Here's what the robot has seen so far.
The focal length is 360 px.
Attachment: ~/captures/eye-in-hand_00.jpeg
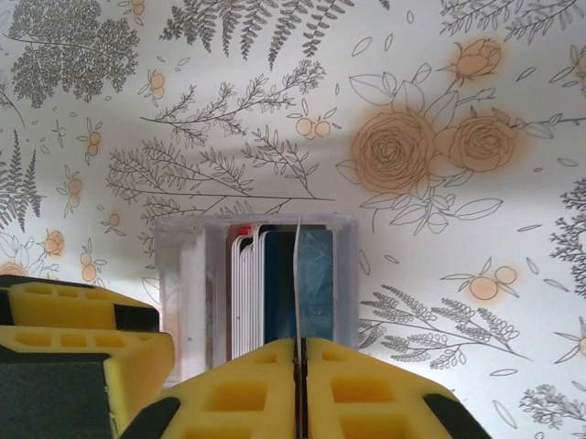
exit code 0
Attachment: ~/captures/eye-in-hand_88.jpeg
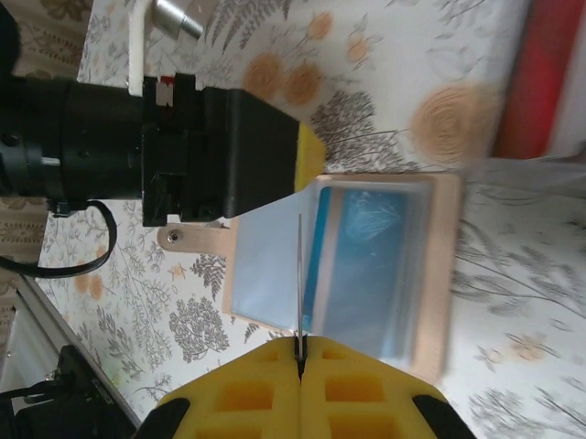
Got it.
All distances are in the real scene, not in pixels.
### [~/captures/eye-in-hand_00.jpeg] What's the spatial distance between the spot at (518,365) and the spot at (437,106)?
That's roughly 0.125 meters.

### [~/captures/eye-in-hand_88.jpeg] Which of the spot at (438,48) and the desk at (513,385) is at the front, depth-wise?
That would be the desk at (513,385).

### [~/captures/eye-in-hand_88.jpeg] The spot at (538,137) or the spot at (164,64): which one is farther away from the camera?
The spot at (164,64), by depth.

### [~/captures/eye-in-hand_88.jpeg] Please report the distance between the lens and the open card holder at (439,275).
The depth is 0.180 meters.

